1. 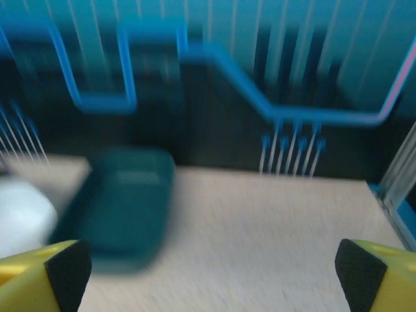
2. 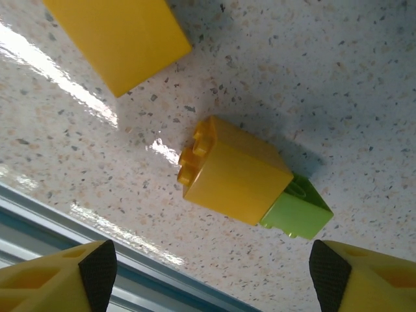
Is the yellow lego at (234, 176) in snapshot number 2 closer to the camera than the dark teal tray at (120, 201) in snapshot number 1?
Yes.
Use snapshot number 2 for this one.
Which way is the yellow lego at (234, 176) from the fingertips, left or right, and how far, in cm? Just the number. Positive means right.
0.9
